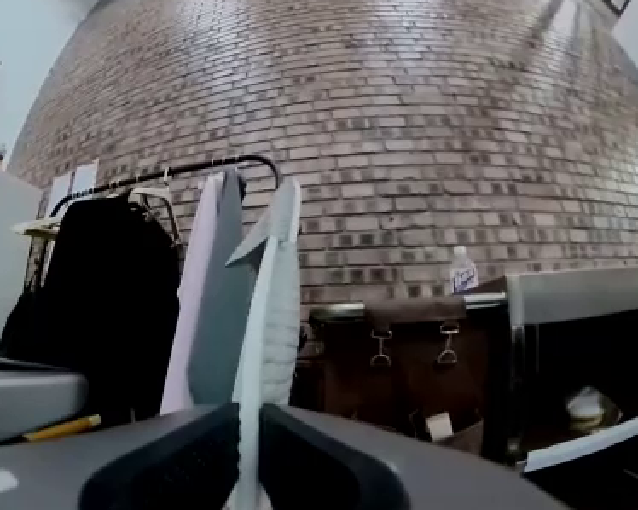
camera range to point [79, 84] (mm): 1295
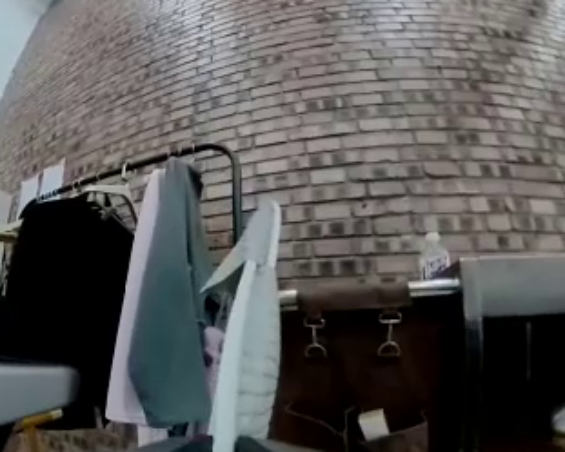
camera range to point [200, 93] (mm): 1169
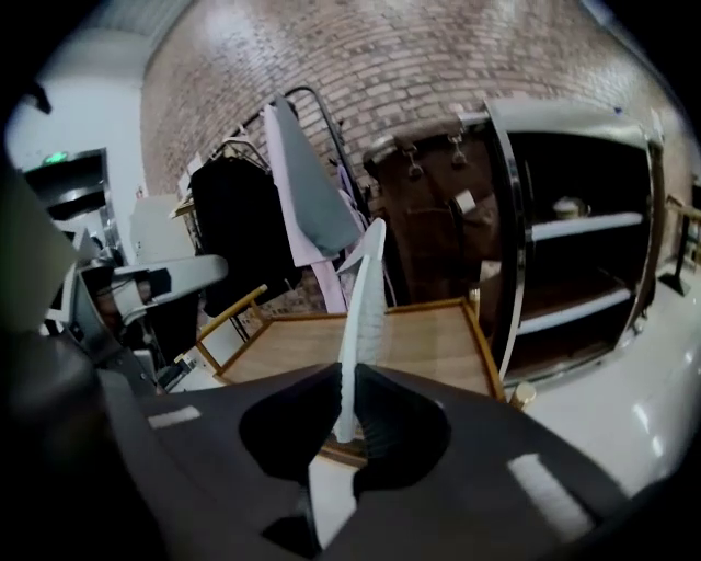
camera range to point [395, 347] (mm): 300
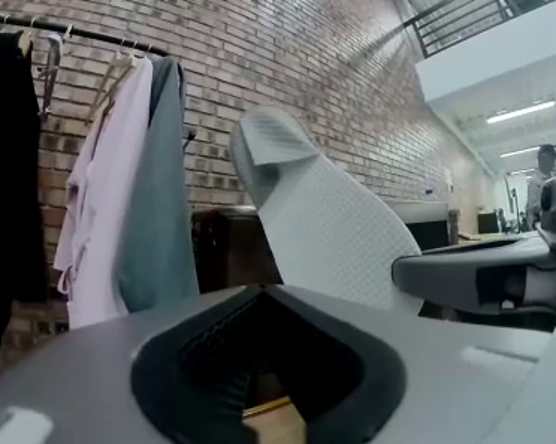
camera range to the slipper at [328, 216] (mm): 204
